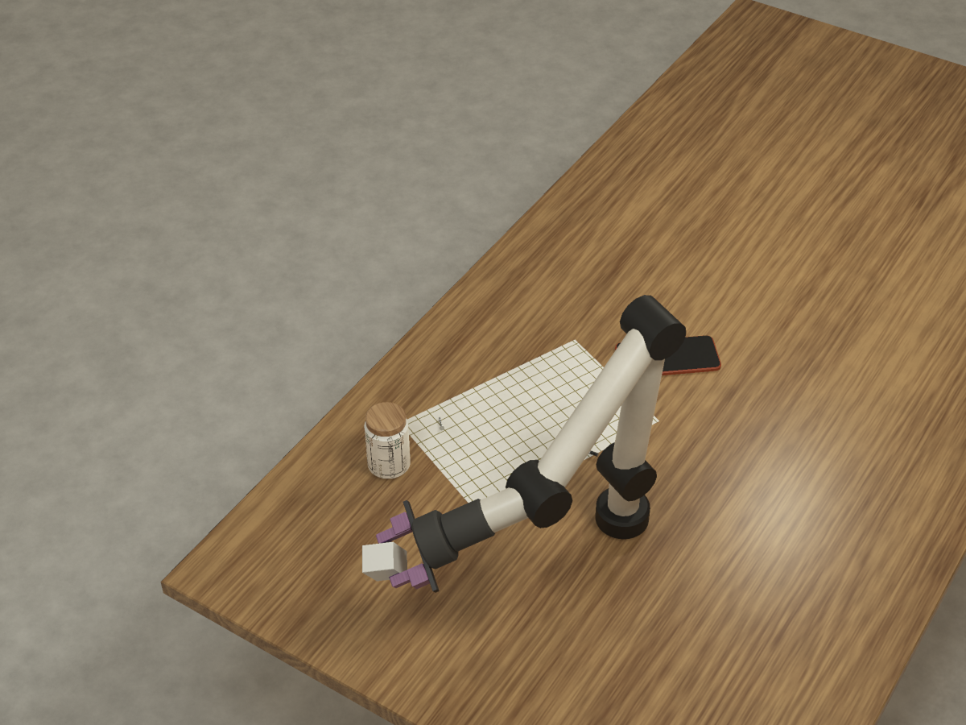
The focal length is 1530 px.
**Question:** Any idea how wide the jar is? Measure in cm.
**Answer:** 6

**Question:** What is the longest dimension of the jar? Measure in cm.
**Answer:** 11

